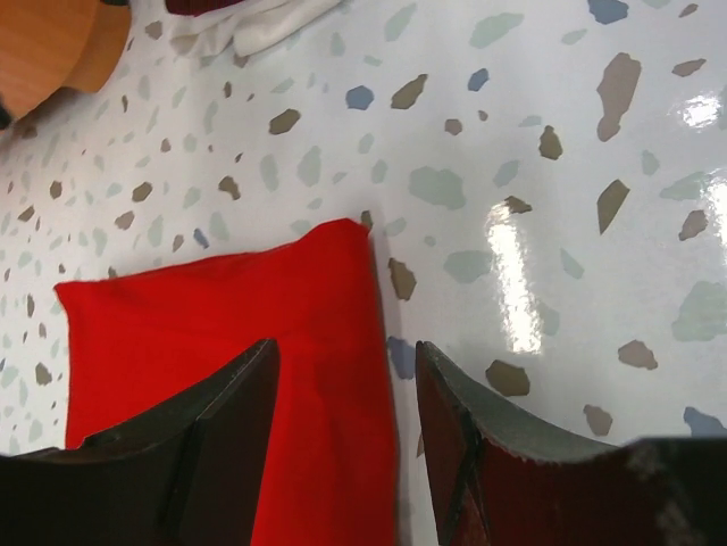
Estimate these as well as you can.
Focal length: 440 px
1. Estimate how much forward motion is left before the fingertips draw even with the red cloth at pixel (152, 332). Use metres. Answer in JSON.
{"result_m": 0.053}
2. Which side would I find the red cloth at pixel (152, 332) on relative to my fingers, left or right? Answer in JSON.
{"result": "left"}
